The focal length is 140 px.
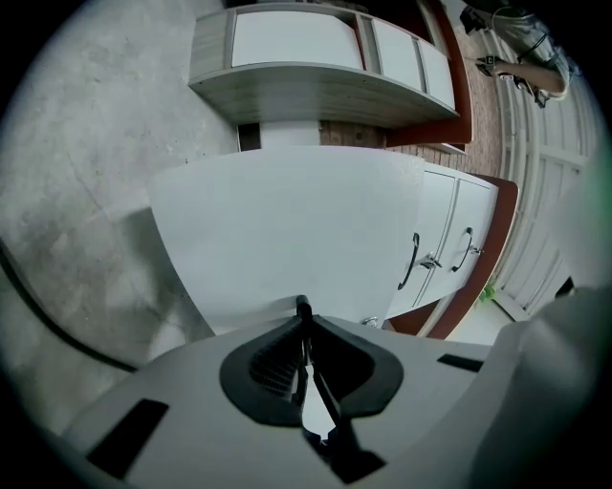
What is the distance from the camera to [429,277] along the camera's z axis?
0.254 meters

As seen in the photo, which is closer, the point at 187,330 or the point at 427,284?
the point at 187,330

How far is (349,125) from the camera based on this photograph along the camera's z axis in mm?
544

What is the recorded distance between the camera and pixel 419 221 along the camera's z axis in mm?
189

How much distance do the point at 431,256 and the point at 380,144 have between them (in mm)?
671

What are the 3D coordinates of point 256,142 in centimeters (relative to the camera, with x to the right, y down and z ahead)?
(-19.7, -41.8, 49.7)

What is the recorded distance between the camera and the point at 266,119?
437 mm

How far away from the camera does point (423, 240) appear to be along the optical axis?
20.7 centimetres

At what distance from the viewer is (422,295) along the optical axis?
0.915ft

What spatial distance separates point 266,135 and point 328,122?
0.942ft

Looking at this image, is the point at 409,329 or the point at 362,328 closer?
the point at 362,328

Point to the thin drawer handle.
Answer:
(303, 307)

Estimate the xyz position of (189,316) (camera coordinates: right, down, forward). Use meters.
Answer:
(-0.186, 0.115, 0.182)

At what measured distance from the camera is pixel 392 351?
0.052 meters

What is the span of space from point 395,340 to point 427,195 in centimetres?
21.5

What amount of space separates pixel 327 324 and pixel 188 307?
22.8 cm

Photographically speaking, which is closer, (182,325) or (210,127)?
(182,325)

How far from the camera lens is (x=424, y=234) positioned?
20.2cm
